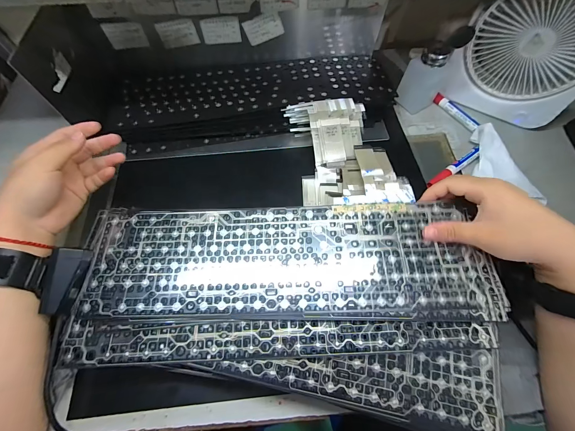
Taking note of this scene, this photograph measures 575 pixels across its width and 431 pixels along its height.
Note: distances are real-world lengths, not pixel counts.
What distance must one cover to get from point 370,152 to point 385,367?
0.27 meters

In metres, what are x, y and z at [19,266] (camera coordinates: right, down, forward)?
(-0.272, 0.052, 0.271)

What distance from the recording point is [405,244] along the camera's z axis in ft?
0.98

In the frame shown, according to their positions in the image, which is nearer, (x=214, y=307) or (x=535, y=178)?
(x=214, y=307)

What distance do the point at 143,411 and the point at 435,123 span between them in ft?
1.96

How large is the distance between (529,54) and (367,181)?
0.32 meters

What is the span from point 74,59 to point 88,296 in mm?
338

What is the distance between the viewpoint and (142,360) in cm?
26.5

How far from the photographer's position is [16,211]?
10.97 inches

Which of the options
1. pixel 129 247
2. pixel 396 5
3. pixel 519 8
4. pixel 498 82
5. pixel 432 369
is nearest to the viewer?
pixel 432 369

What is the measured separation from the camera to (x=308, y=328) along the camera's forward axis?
0.891 feet

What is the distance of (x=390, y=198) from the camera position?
323 mm

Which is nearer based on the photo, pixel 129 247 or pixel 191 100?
pixel 129 247

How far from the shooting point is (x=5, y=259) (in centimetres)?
26.7

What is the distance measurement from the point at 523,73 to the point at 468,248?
12.84 inches

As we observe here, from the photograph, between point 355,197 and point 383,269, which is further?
point 355,197

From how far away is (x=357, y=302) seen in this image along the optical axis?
0.27 meters

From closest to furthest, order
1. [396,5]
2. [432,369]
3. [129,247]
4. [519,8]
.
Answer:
1. [432,369]
2. [129,247]
3. [519,8]
4. [396,5]

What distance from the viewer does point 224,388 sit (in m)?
0.29

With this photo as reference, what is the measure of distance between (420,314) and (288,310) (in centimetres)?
13.1

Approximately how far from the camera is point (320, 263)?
0.29 m

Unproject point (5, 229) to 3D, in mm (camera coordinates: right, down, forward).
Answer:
(-292, 14, 277)

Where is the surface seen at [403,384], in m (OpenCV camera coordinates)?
(0.110, 0.161, 0.255)
